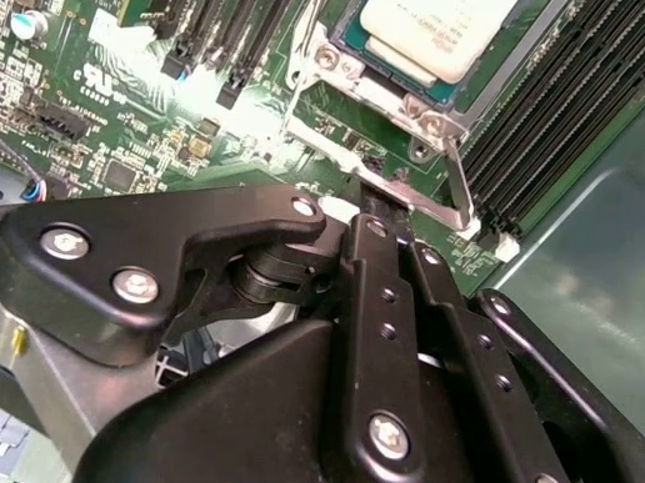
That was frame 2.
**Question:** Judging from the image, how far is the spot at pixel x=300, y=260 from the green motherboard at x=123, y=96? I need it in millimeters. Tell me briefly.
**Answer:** Estimated: 120 millimeters.

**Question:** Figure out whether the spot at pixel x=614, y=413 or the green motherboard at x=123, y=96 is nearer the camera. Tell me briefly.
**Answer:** The spot at pixel x=614, y=413, it seems.

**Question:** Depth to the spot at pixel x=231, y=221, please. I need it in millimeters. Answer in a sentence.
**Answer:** The spot at pixel x=231, y=221 sits about 97 millimeters away.

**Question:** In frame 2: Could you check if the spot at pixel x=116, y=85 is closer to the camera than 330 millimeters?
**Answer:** Yes.

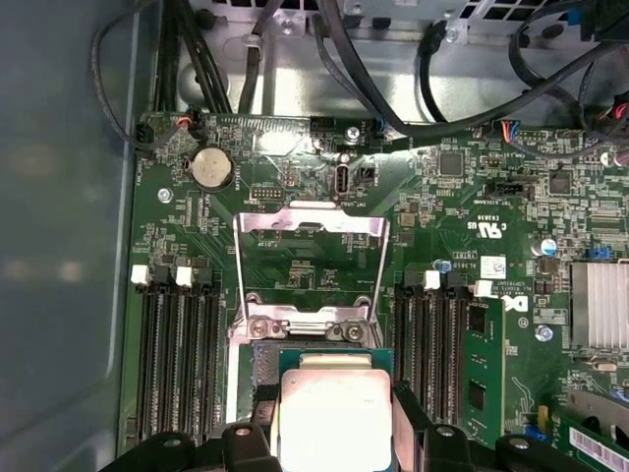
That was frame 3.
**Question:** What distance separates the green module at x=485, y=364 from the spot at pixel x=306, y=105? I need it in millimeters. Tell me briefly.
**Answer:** About 159 millimeters.

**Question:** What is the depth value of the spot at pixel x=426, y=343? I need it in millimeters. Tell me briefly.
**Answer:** Close to 191 millimeters.

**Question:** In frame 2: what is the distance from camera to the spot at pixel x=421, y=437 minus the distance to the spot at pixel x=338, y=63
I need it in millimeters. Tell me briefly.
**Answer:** Just about -109 millimeters.

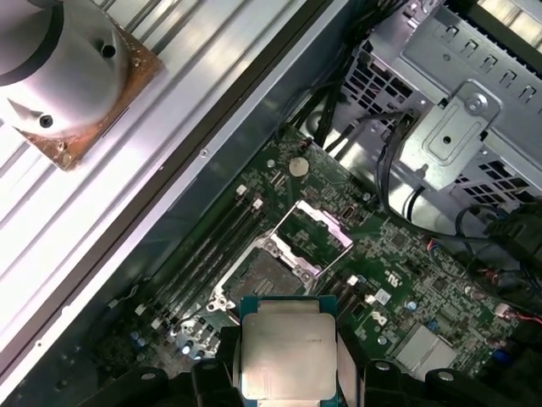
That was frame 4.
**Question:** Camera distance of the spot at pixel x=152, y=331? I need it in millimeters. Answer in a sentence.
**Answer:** I'd estimate 325 millimeters.

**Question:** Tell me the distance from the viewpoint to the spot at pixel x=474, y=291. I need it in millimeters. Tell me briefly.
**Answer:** Somewhere near 328 millimeters.

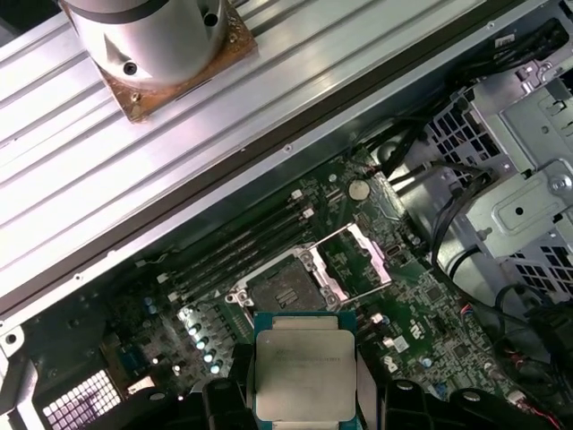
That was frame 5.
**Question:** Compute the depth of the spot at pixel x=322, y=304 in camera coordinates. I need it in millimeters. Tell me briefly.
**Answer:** 336 millimeters.

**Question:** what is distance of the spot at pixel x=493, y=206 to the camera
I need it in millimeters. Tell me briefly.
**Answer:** About 262 millimeters from the camera.

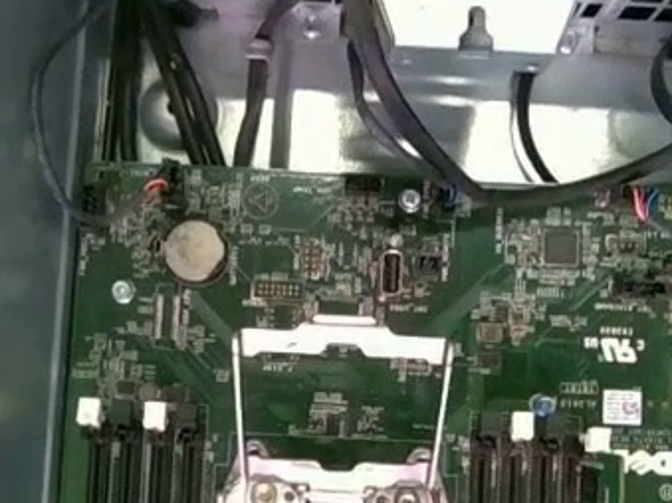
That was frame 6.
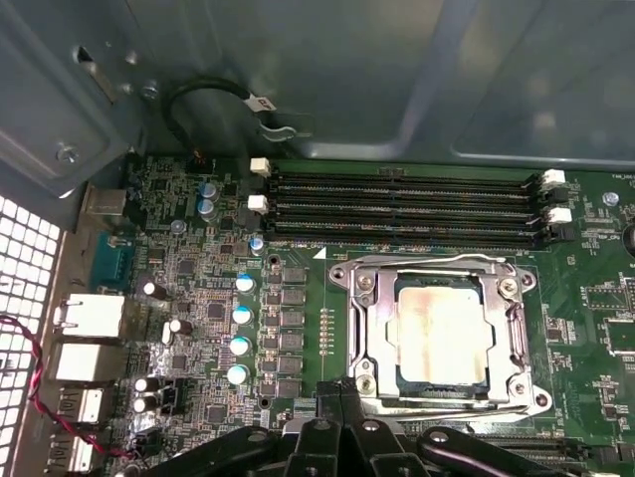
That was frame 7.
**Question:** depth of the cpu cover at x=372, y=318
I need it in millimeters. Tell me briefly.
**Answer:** Roughly 183 millimeters from the viewpoint.

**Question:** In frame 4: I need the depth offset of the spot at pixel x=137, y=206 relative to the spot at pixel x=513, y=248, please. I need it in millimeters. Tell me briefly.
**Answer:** Approximately -85 millimeters.

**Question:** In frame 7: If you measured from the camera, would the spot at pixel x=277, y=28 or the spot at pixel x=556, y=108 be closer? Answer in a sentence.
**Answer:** That would be the spot at pixel x=277, y=28.

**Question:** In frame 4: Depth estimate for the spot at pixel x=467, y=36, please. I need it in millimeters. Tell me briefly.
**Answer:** About 261 millimeters.

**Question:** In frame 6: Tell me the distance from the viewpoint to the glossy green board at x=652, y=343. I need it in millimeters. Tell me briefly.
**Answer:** Somewhere near 261 millimeters.

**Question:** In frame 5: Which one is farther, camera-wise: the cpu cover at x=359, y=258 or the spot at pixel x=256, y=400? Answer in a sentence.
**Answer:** I'd go with the cpu cover at x=359, y=258.

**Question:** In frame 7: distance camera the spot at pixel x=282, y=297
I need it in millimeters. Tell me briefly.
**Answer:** Estimated at 185 millimeters.

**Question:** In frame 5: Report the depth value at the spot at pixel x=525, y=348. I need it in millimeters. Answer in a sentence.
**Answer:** It's roughly 332 millimeters from the lens.

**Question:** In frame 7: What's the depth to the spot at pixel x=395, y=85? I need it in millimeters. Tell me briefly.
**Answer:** 161 millimeters.

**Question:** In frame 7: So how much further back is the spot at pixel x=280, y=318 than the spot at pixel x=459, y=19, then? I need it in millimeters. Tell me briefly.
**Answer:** About 57 millimeters further away.

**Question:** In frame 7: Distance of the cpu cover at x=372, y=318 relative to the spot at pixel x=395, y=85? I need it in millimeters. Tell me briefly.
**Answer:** About 102 millimeters apart.

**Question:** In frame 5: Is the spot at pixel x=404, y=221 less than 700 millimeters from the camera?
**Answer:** Yes.

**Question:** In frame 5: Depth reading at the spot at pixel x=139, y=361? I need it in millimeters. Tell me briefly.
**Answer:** Around 333 millimeters.

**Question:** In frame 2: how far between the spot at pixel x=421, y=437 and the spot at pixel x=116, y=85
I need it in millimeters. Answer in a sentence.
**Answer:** They're about 175 millimeters apart.

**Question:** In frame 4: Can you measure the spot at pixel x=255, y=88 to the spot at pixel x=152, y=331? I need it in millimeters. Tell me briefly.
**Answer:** roughly 255 millimeters

